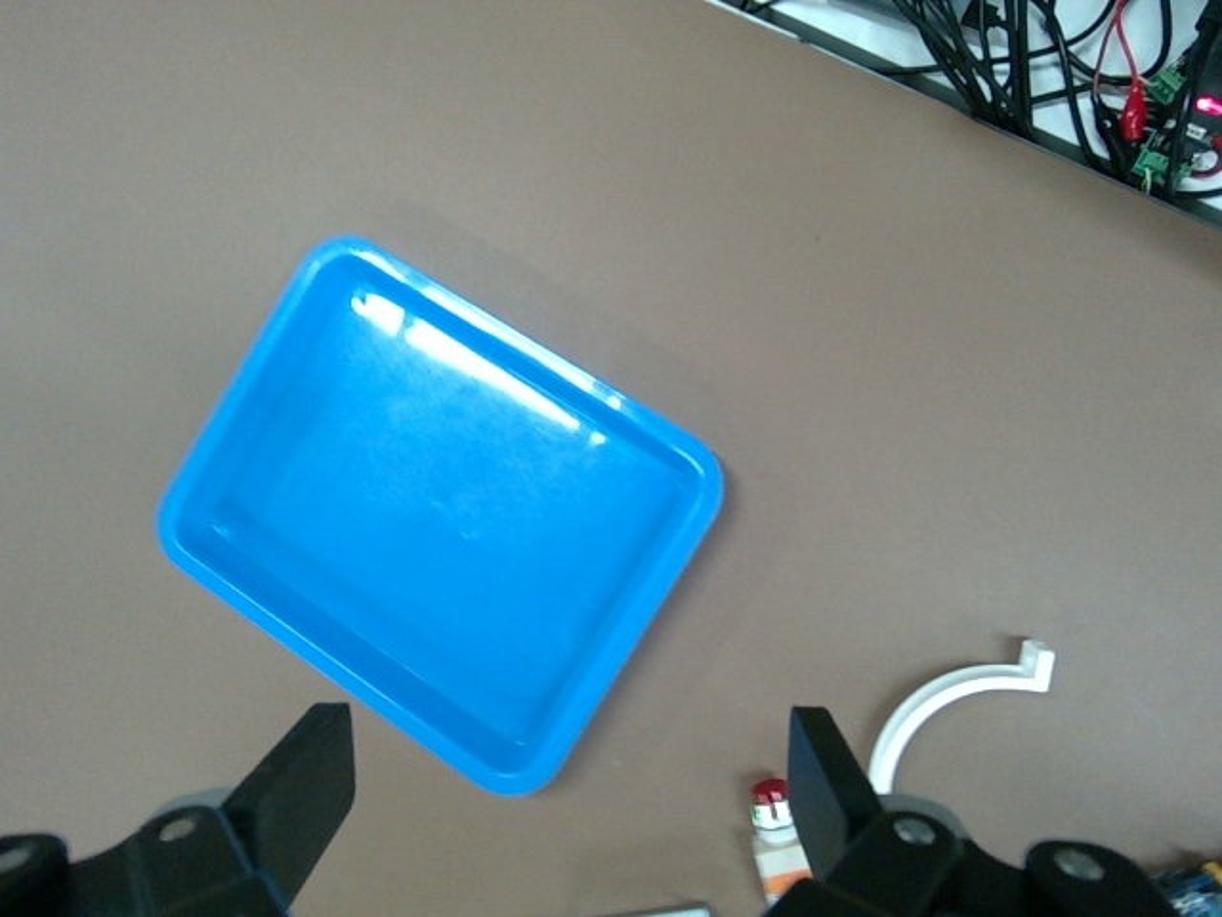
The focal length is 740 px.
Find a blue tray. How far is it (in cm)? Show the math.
Pixel: (461, 524)
Opposite edges: (230, 388), (636, 642)
Apparent size = √((636 - 230)² + (642 - 388)²) = 479 px
Physical size ≈ 33.2 cm
Depth = focal length × physical size / apparent size = 740 × 33.2 / 479 = 51.3 cm
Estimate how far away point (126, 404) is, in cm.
55.8
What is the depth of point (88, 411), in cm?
56.2
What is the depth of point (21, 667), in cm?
55.8
